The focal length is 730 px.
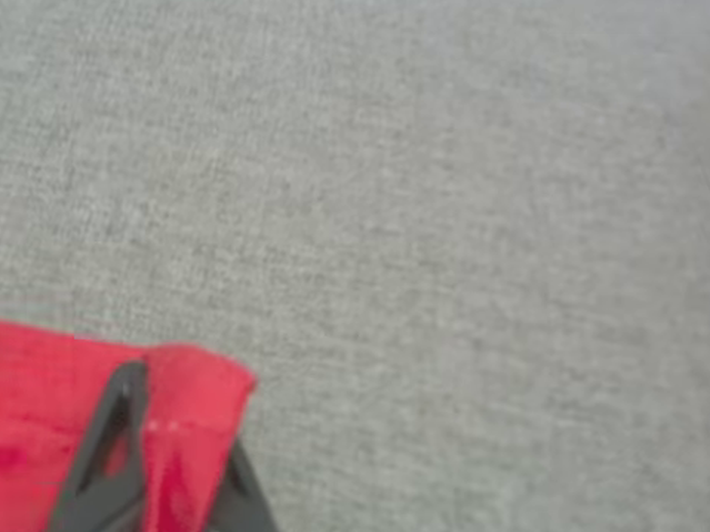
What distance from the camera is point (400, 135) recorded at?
166 mm

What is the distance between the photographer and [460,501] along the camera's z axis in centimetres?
11.7

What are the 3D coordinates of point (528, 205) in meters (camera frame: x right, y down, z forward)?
(0.034, -0.012, 0.162)

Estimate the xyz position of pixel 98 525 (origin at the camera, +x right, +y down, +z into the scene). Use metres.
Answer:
(-0.025, 0.026, 0.067)

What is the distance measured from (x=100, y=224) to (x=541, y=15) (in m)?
0.14

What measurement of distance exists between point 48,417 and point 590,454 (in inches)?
3.47

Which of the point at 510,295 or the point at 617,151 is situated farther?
the point at 617,151

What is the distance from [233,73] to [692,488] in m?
0.12

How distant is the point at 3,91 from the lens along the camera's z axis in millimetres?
144

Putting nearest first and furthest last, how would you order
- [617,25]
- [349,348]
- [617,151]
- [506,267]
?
1. [349,348]
2. [506,267]
3. [617,151]
4. [617,25]

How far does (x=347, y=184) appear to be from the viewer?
0.15 meters

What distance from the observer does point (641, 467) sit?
13.0cm

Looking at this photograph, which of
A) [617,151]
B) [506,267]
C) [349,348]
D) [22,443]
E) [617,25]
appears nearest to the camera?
[22,443]

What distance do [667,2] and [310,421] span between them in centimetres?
17.9

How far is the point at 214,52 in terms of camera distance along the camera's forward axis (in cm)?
16.8

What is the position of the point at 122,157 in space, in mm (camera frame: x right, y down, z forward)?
(-46, -22, 141)

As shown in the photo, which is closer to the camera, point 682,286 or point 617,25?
point 682,286

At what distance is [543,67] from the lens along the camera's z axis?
7.73 inches

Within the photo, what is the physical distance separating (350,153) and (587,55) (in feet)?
0.26

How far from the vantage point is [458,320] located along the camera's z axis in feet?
0.45

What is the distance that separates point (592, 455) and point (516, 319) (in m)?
0.03

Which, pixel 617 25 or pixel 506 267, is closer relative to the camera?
pixel 506 267

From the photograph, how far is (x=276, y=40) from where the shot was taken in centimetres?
17.6
